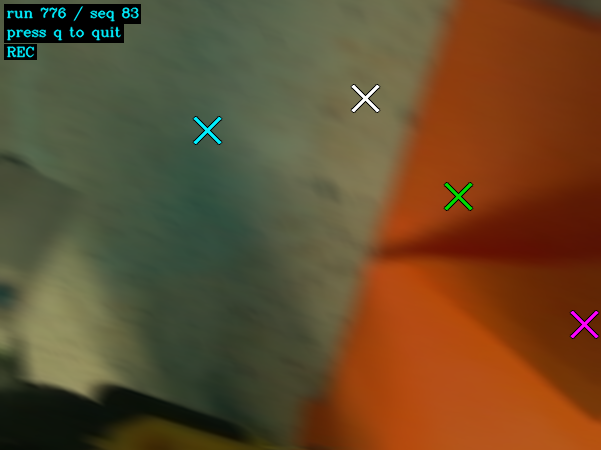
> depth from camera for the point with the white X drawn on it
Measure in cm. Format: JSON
{"answer_cm": 13.3}
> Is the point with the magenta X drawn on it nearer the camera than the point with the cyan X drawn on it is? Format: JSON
{"answer": true}
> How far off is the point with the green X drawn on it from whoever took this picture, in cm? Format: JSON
{"answer_cm": 12.2}
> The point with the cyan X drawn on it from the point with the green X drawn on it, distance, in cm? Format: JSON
{"answer_cm": 7.3}
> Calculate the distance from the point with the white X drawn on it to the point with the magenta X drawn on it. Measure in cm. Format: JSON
{"answer_cm": 5.7}
